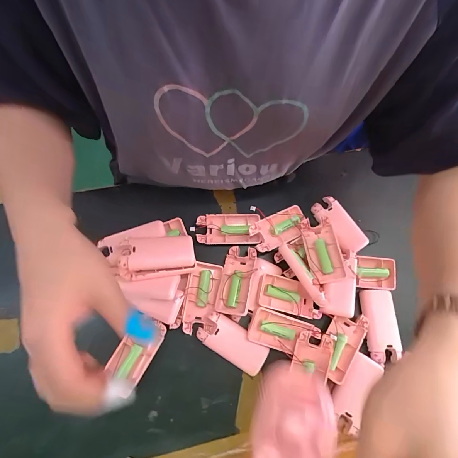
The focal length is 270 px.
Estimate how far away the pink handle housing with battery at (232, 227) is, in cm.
40.7
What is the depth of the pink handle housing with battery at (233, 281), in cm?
37.4
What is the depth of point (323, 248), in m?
0.38
